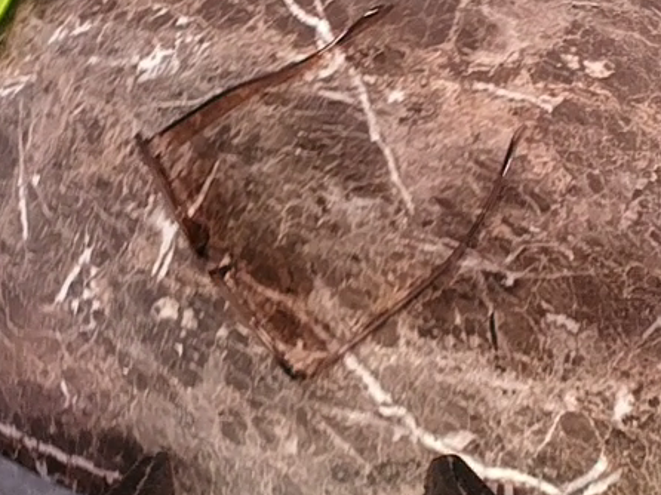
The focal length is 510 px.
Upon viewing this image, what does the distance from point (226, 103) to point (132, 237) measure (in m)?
0.092

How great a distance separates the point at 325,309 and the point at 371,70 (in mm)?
127

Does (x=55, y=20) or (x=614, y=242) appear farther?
(x=55, y=20)

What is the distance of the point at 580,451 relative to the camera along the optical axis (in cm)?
19.1

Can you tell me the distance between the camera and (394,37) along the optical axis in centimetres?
26.0

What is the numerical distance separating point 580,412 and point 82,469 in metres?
0.254

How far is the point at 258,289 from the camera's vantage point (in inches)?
9.57

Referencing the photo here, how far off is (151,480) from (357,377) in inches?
5.75

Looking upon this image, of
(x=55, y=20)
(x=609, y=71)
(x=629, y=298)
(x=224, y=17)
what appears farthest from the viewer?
(x=55, y=20)

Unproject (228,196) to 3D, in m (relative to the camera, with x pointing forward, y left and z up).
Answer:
(0.259, 0.053, 0.026)

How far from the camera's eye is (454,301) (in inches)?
8.68

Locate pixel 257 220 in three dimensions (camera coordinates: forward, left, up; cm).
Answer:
(25.2, 3.7, 1.4)

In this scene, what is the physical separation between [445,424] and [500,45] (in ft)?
0.623

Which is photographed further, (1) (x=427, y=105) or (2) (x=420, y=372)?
(1) (x=427, y=105)

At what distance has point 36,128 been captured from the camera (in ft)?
1.023

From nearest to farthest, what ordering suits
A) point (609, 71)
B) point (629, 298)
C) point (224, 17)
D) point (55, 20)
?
point (629, 298), point (609, 71), point (224, 17), point (55, 20)

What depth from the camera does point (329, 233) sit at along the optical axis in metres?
0.242

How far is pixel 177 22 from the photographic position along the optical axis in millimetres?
301

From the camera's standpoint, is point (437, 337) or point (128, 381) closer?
point (437, 337)

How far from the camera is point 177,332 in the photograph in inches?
9.75

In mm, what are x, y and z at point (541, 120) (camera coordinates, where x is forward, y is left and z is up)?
(230, -104, 61)

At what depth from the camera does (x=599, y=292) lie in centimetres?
20.5

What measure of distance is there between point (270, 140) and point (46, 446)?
0.219 m
